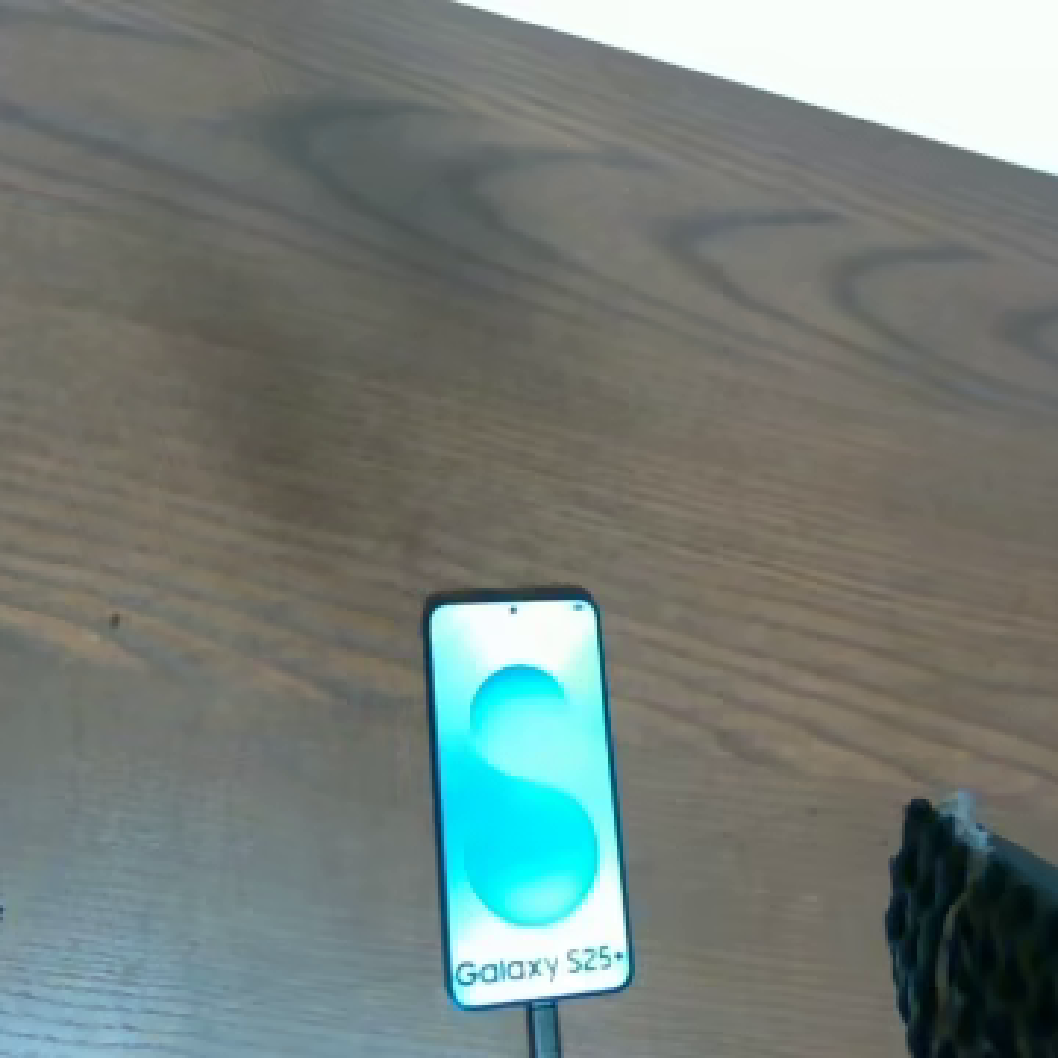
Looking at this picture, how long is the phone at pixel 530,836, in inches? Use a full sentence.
The length of the phone at pixel 530,836 is about 6.3 inches.

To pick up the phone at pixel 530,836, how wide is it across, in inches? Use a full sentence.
The physical width of the phone at pixel 530,836 comes out to 2.9 inches.

